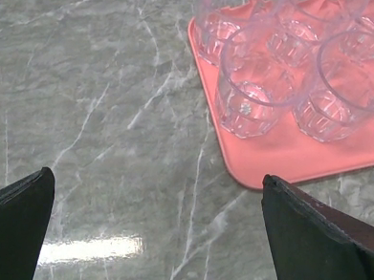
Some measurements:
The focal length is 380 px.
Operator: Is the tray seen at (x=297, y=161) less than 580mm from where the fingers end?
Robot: yes
